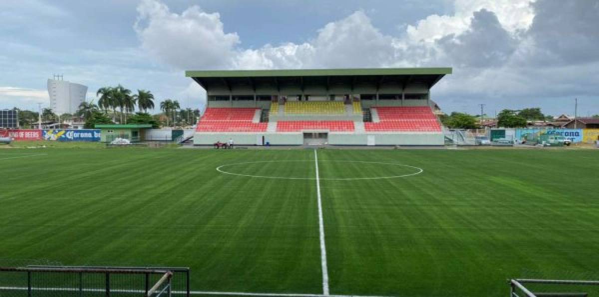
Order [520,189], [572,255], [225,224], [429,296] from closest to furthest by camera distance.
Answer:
1. [429,296]
2. [572,255]
3. [225,224]
4. [520,189]

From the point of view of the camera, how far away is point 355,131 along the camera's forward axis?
70.8 m

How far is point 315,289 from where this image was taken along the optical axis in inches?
352

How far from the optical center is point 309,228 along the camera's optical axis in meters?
14.0

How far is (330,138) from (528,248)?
58920mm

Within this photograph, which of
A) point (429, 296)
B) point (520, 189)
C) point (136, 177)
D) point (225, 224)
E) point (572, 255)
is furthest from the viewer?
point (136, 177)

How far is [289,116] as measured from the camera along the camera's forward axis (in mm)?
74500

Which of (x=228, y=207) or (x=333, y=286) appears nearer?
(x=333, y=286)

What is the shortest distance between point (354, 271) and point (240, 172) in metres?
21.0

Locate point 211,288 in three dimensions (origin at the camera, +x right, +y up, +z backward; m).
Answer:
(-1.90, -3.03, -9.01)

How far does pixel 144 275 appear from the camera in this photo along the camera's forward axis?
9477 millimetres

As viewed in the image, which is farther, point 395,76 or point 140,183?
point 395,76

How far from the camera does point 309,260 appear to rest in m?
10.8

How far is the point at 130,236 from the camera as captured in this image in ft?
42.7

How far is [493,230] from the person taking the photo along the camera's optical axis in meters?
13.8

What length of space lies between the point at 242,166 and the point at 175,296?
26.2 m

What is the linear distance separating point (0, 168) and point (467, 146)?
63.8 meters

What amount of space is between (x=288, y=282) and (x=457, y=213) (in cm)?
965

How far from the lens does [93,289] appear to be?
8812 mm

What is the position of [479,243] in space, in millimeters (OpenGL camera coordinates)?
(5367, -2821, -12375)

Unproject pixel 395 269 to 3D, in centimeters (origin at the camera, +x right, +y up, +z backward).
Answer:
(233, -294, -1012)

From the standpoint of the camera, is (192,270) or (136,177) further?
(136,177)

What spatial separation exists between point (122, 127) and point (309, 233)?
7497 centimetres
